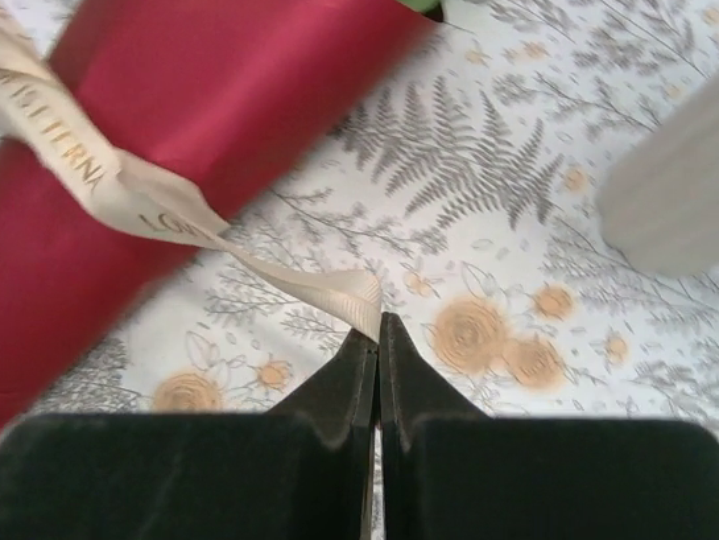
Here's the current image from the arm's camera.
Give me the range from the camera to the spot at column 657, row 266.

about 29.2 centimetres

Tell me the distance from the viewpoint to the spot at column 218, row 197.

about 27.8 centimetres

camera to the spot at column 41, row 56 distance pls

about 36.1 centimetres

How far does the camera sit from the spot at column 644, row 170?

about 25.8 centimetres

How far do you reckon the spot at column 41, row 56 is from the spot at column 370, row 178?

about 24.5 centimetres

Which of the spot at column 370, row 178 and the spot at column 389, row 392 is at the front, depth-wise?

the spot at column 389, row 392

